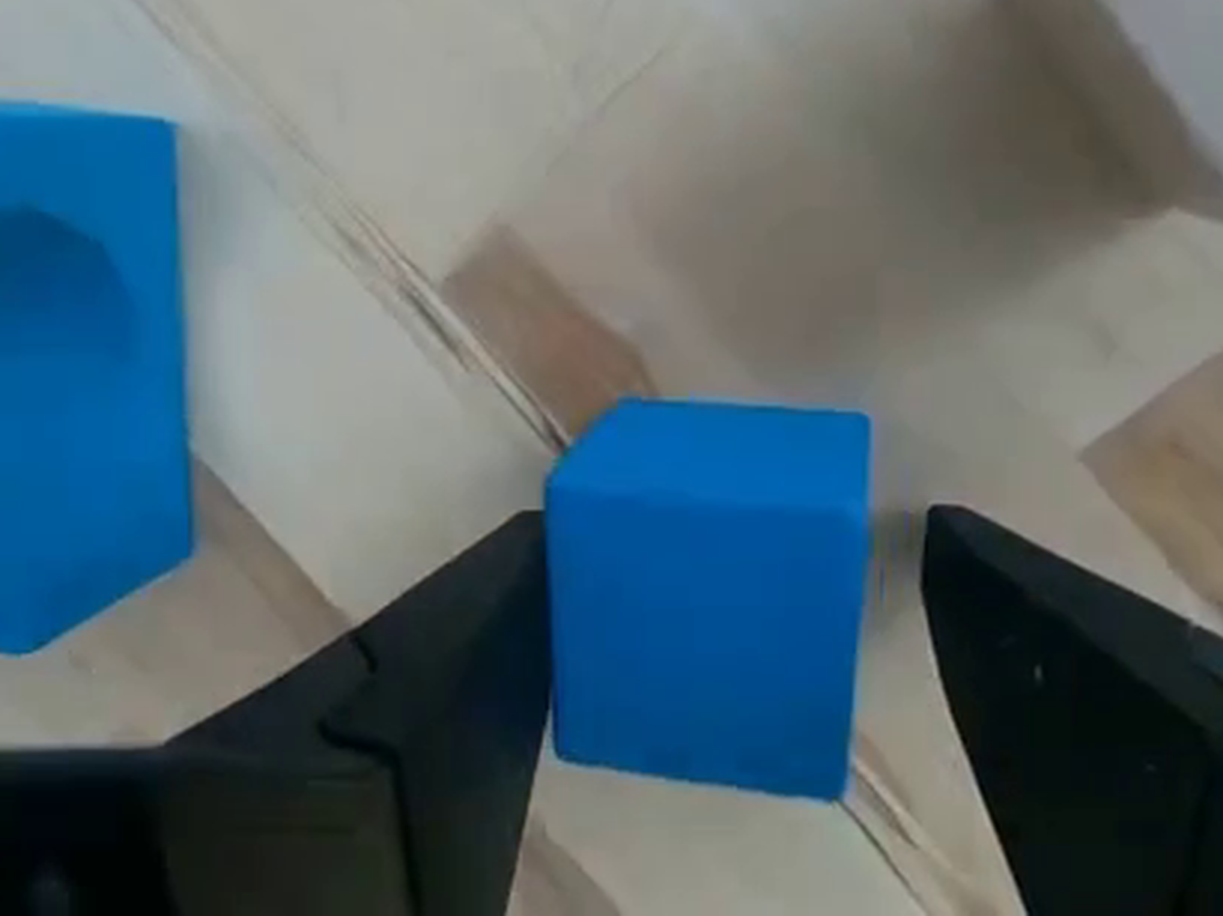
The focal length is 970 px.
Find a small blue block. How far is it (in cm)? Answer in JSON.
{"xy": [705, 493], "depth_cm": 8.9}
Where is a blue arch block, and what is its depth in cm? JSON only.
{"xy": [34, 523], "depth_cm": 11.8}
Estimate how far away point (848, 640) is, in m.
0.088
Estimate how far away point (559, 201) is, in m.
0.113
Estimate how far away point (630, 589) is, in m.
0.092
